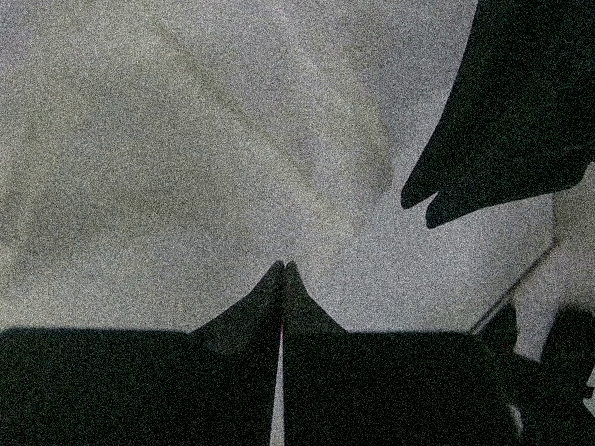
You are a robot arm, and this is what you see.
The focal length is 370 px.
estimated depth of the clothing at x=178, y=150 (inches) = 8.6
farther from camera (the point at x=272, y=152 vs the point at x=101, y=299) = point at x=272, y=152
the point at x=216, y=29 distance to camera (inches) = 8.7
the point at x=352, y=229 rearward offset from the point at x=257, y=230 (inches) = 2.3
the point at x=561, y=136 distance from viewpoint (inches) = 6.2
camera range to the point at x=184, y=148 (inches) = 8.6
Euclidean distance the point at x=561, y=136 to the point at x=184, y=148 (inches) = 7.6
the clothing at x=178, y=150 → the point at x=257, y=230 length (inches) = 3.1
